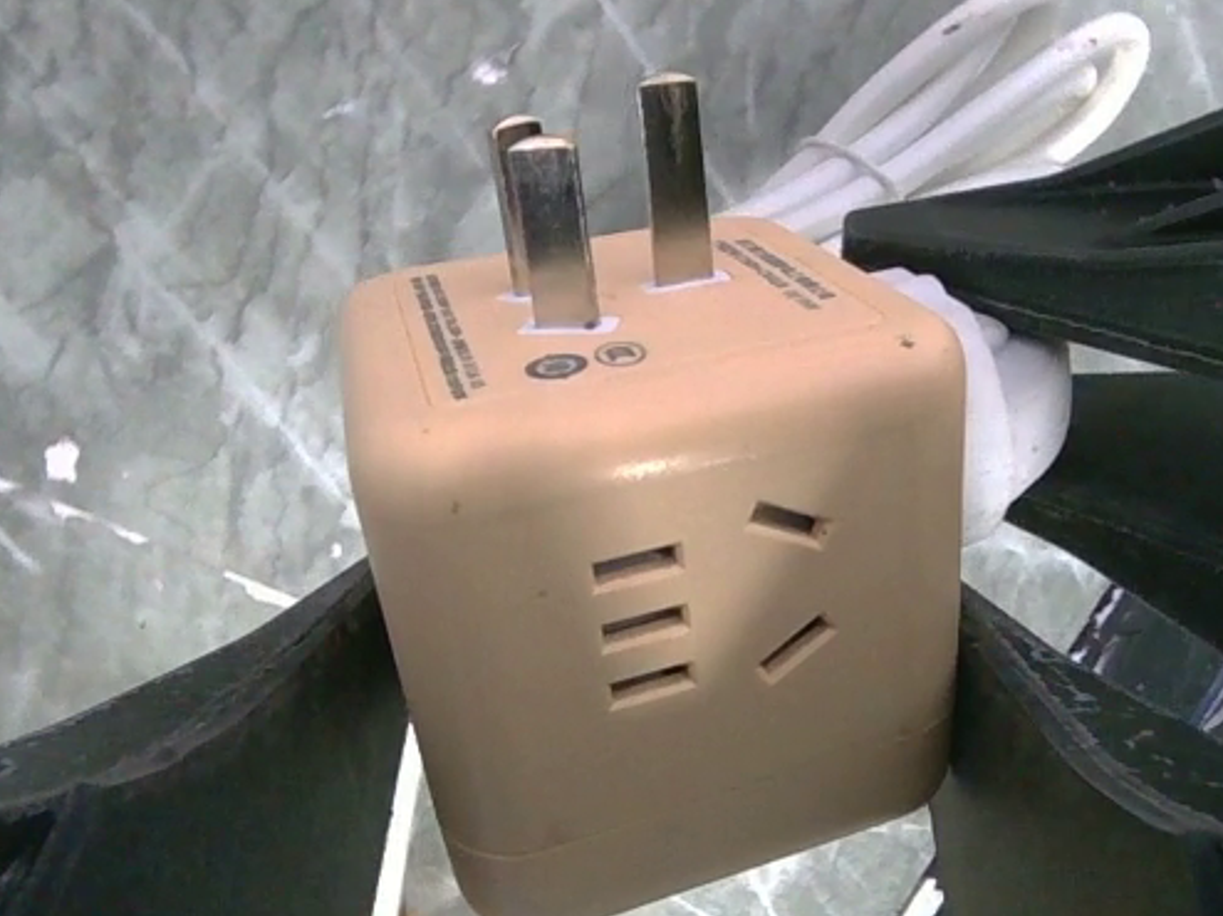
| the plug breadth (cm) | 5.3 |
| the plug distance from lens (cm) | 8.9 |
